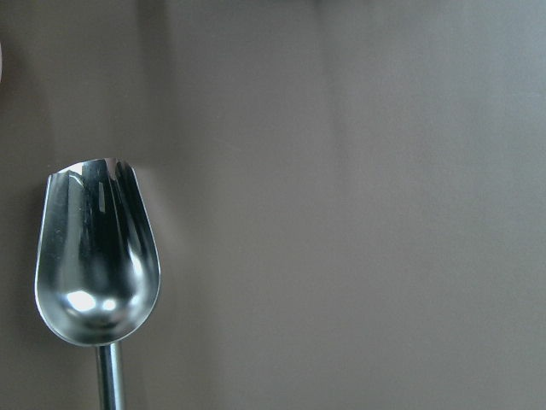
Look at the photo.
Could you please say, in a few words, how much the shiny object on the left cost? Sorry, the photo can't show that.
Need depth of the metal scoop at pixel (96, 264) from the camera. About 31.5 cm from the camera.
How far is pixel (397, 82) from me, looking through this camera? That's 33.2 cm.
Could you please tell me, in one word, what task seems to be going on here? Scooping
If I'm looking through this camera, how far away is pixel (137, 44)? The camera is 32.9 cm from pixel (137, 44).
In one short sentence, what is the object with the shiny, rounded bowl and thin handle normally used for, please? It is normally used for picking up and moving loose material such as grains, powder or ice.
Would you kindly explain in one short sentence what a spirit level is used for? It is used to check whether a surface is perfectly horizontal or vertical.
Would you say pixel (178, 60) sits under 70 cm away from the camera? yep
